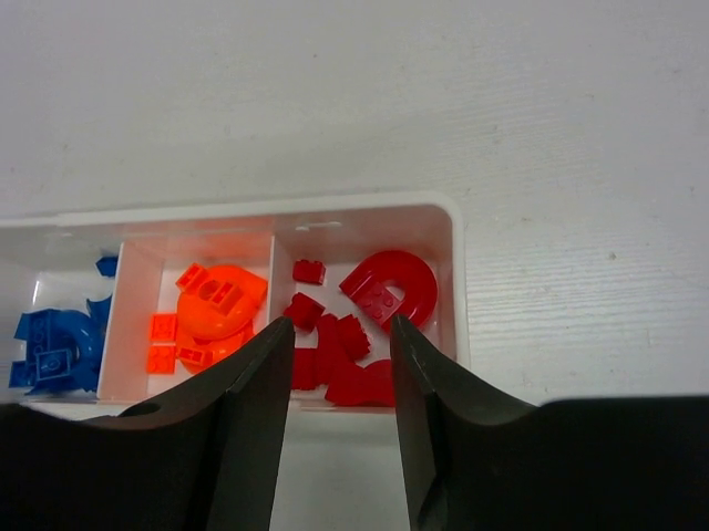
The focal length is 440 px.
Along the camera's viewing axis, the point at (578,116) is 25 cm out.
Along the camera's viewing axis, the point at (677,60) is 25 cm out.
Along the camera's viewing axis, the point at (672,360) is 21 cm out.
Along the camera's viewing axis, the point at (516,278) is 23 cm out.
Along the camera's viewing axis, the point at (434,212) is 19 cm out.
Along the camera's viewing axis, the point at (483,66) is 27 cm out.
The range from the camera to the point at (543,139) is 25 cm.
